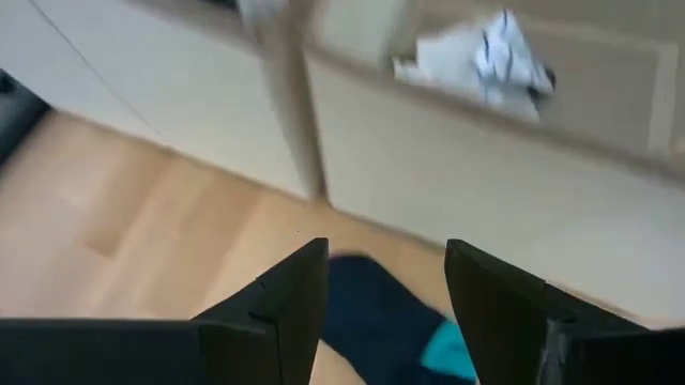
Of the spot at pixel 369,193 and the sock near 377,320, the one in front from the camera's view is the spot at pixel 369,193.
The depth of the spot at pixel 560,36 is 37cm.
Measured in 3D, the distance from the spot at pixel 369,193 to the sock near 377,320 is 11cm.
Between the spot at pixel 333,327 and the spot at pixel 560,36, the distance is 38cm.
The estimated depth of the spot at pixel 319,87 from the camera is 15cm.
Between the spot at pixel 333,327 and the spot at pixel 484,286, the greater distance from the camera belongs to the spot at pixel 333,327.
Measured from the camera, the spot at pixel 549,19 is 36cm away.
In this image, the depth of the spot at pixel 149,40 is roughly 16cm.
